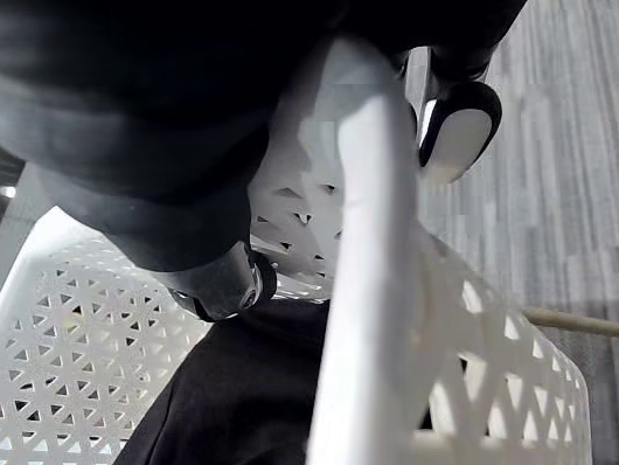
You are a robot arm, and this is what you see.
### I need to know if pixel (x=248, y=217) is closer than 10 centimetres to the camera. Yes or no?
yes

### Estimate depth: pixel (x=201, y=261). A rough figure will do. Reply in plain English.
The image puts pixel (x=201, y=261) at a depth of 8 centimetres.

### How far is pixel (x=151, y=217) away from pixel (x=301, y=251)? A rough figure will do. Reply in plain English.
Between pixel (x=151, y=217) and pixel (x=301, y=251), the distance is 7 centimetres.

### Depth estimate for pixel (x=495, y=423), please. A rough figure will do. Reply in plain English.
In camera coordinates, pixel (x=495, y=423) has a depth of 9 centimetres.

